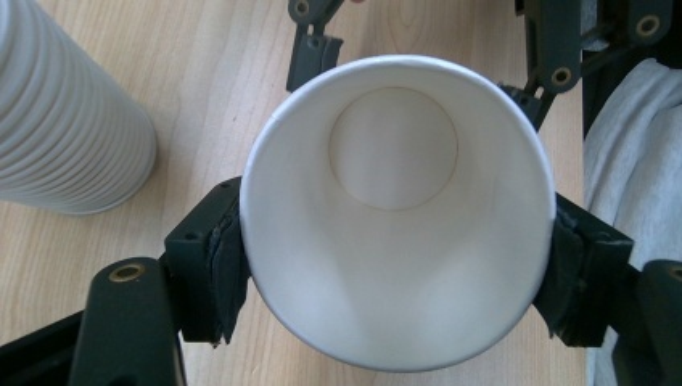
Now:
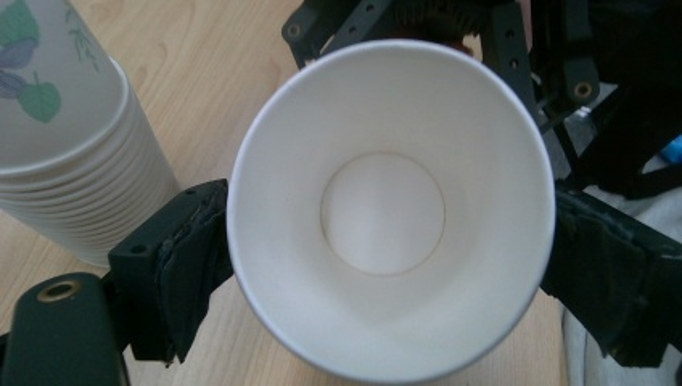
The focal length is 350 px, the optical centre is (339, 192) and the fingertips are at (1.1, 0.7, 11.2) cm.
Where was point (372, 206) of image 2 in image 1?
[383, 148]
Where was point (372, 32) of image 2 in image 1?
out of view
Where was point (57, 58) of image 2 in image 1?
out of view
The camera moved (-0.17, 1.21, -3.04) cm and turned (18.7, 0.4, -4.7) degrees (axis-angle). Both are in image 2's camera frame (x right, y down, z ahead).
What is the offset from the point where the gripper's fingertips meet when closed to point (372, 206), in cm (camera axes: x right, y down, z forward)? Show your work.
Match in image 1: (383, 148)
Lens distortion: small
With the camera's turn undone = (383, 148) rotated by (-18.7, -0.4, 4.7) degrees = (380, 267)
Shift in y = 267 - 206 = 61 px
Pixels from centre = 267 - 192 = 75 px
Depth = (focal length · move down - pixels from centre · move ahead) / shift = (350 · 1.21 - 75 · (-3.04)) / 61 = (423.5 - (-228)) / 61 = 651.5 / 61 = 10.7 cm
Right of the camera = (x - centre x) · depth / focal length = (372 - 339) · 10.7 / 350 = 1.0 cm
Down from the camera = (y - centre y) · depth / focal length = (206 - 192) · 10.7 / 350 = 0.4 cm
From the fingertips = (right, down, depth) - fingertips = (1.0, 0.4, 10.7) - (1.1, 0.7, 11.2) = (-0.1, -0.3, -0.5) cm
Between the fingers? yes
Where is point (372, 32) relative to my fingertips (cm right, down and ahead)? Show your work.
Match in image 1: out of view, so can't triangulate
Depth by eye ≈ 12.8 cm
Right of the camera = (x - centre x) · depth / focal length = (372 - 339) · 12.8 / 350 = 1.2 cm
Down from the camera = (y - centre y) · depth / focal length = (32 - 192) · 12.8 / 350 = -5.9 cm
From the fingertips = (right, down, depth) - fingertips = (1.2, -5.9, 12.8) - (1.1, 0.7, 11.2) = (0.1, -6.6, 1.6) cm
Between the fingers? no
